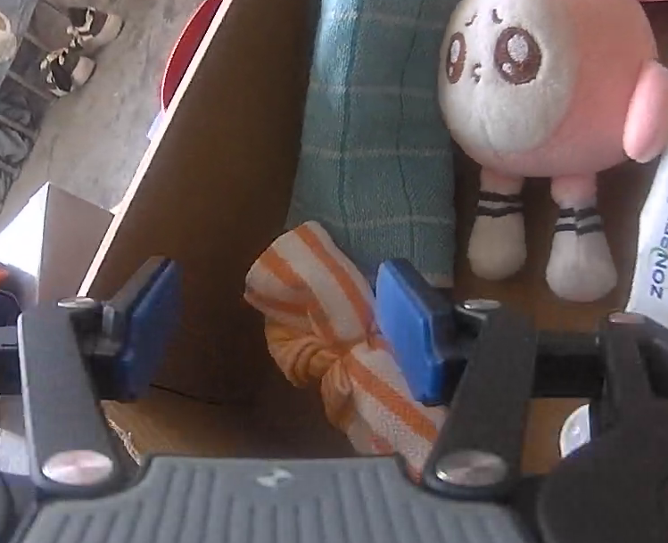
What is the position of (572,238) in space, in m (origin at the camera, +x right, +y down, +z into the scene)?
(0.092, -0.009, 0.248)

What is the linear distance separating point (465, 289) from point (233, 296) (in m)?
0.112

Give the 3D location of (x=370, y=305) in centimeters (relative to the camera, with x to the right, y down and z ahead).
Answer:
(1.6, 1.5, 29.0)

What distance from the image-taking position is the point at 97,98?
1.933 m

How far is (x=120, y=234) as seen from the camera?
0.286 meters

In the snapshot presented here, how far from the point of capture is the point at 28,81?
2102mm

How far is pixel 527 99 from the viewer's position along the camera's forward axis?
23.2 cm

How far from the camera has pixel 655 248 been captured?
7.93 inches

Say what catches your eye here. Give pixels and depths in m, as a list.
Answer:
- plush toy [540, 74]: 0.225 m
- orange striped cloth [326, 330]: 0.288 m

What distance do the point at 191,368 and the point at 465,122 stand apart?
17.4 centimetres

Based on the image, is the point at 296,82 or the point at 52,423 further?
the point at 296,82

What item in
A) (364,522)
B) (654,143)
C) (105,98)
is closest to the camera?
(364,522)

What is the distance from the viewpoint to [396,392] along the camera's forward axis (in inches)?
10.44

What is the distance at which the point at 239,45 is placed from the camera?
295 millimetres

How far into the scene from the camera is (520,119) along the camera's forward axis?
0.785 ft

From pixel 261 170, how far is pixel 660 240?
0.189 meters

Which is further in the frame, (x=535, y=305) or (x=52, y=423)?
(x=535, y=305)

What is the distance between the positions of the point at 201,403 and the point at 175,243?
84 mm
